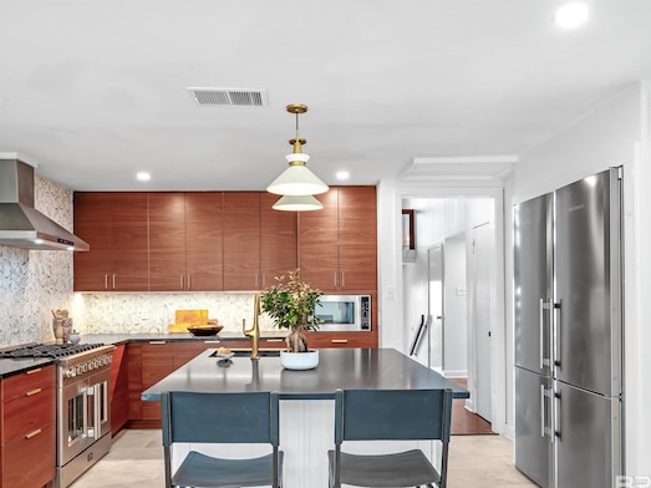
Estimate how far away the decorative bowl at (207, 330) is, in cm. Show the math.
Edges: (187, 330), (223, 328)
Real size ≈ 37.0 cm
Size in pixels = √((223 − 187)² + (330 − 328)²) = 36 px
Focal length ≈ 540 px
Distance from the camera = focal length × real size / size in pixels = 540 × 37.0 / 36 = 555.0 cm
